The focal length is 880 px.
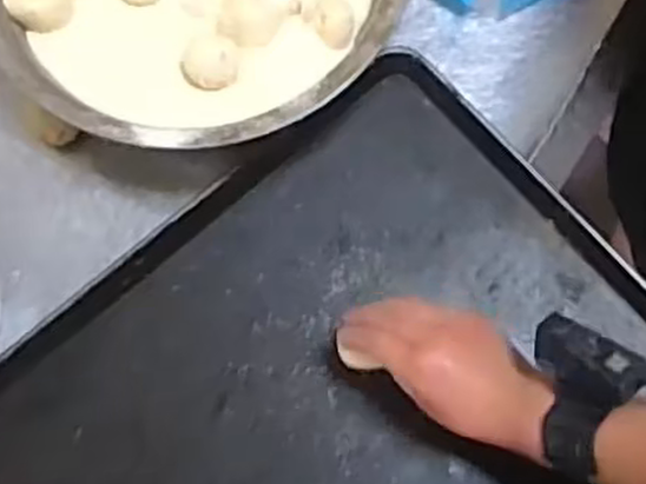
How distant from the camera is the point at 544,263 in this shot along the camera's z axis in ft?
2.357

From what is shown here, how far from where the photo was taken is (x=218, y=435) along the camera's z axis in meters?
0.702

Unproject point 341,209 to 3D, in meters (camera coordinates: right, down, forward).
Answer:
(0.016, -0.027, 0.743)

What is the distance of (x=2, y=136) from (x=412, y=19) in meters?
0.377

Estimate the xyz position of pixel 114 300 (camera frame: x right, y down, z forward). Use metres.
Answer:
(-0.168, 0.048, 0.721)

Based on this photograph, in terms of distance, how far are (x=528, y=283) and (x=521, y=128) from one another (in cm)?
13.5

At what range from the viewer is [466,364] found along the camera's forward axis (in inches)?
23.27

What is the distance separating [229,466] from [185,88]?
31.2cm

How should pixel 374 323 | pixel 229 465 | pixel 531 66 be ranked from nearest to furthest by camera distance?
pixel 374 323 < pixel 229 465 < pixel 531 66

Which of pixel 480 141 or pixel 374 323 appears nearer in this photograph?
pixel 374 323

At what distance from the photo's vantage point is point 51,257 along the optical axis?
75.8cm

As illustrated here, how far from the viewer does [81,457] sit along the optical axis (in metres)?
0.702

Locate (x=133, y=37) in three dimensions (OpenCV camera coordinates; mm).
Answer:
(-158, -171, 751)

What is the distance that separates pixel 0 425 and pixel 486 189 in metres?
0.438

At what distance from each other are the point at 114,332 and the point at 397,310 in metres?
0.241

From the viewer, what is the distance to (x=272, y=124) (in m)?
0.672

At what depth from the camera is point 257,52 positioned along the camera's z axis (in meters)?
0.749

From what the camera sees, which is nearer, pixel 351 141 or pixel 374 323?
pixel 374 323

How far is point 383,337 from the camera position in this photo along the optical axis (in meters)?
0.614

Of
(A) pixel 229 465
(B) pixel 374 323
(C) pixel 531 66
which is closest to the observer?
(B) pixel 374 323

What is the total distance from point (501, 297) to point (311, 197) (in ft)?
0.588

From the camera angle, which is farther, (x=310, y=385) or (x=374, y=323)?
(x=310, y=385)

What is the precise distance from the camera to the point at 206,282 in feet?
2.388
